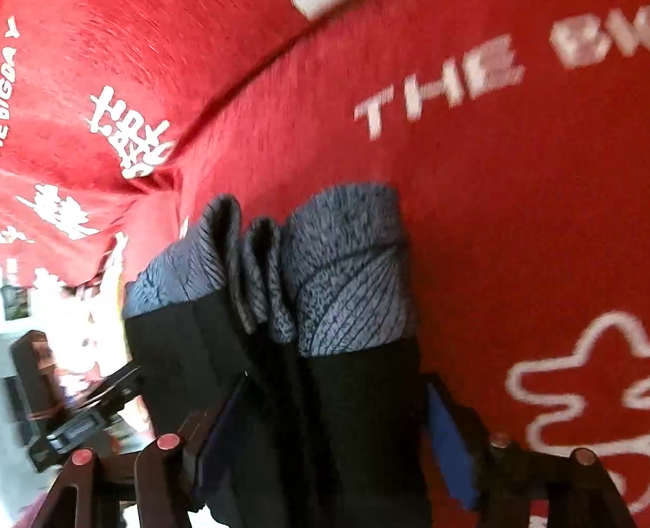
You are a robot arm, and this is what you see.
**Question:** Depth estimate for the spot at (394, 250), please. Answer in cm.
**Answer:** 10.3 cm

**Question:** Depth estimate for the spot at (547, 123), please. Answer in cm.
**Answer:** 9.5 cm

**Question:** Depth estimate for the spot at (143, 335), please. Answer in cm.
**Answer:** 21.3 cm

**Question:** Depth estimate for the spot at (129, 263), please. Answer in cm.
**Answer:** 53.5 cm

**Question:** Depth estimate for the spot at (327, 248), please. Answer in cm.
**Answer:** 10.4 cm

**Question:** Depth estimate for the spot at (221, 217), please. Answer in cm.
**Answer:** 11.7 cm

